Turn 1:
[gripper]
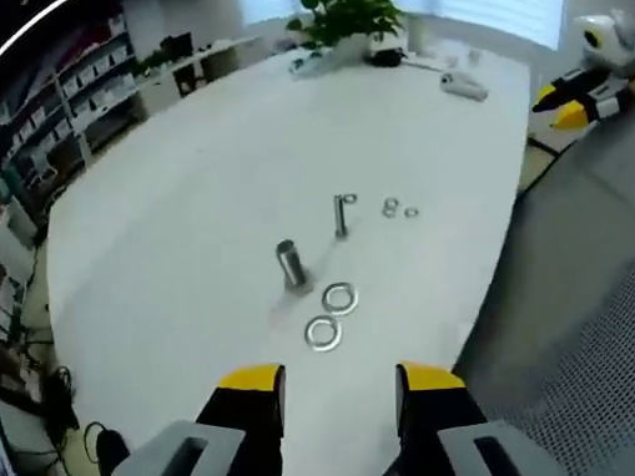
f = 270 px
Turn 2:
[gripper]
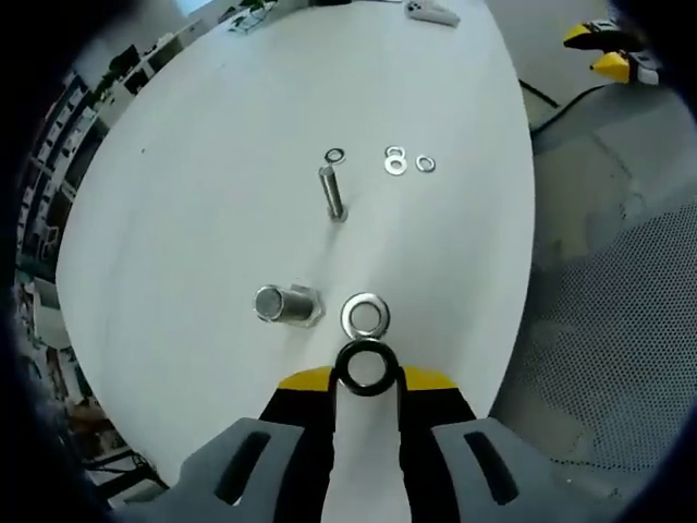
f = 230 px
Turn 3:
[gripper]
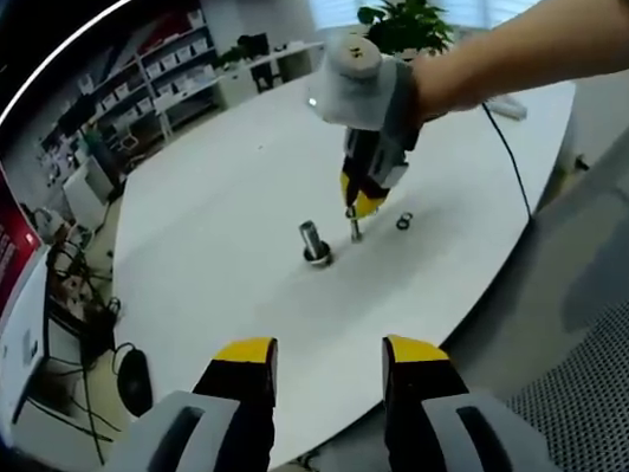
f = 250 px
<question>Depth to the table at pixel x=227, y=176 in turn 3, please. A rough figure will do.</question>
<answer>0.57 meters</answer>
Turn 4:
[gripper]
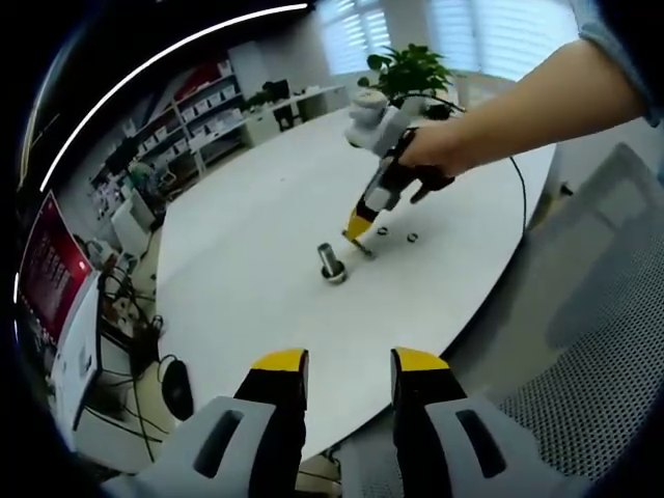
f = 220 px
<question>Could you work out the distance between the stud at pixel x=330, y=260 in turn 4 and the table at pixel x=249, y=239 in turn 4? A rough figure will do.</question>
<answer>0.25 meters</answer>
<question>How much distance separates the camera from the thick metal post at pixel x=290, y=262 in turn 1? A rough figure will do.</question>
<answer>0.24 meters</answer>
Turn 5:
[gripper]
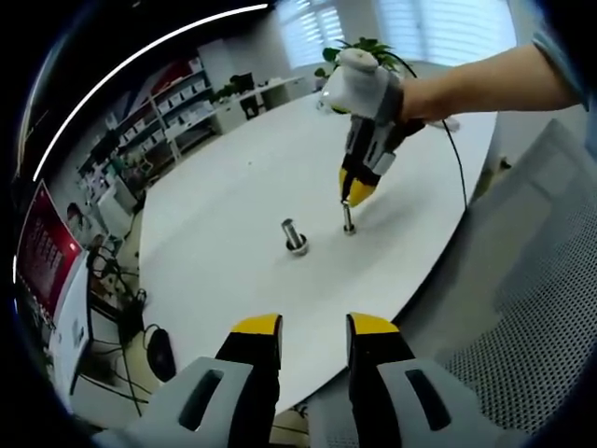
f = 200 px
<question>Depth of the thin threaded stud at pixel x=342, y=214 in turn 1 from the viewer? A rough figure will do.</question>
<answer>0.29 meters</answer>
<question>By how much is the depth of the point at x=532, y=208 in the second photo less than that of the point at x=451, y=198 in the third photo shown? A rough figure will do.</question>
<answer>0.17 meters</answer>
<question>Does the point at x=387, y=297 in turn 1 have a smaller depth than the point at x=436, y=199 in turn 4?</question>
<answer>Yes</answer>
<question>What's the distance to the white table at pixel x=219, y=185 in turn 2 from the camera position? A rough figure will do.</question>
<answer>0.20 meters</answer>
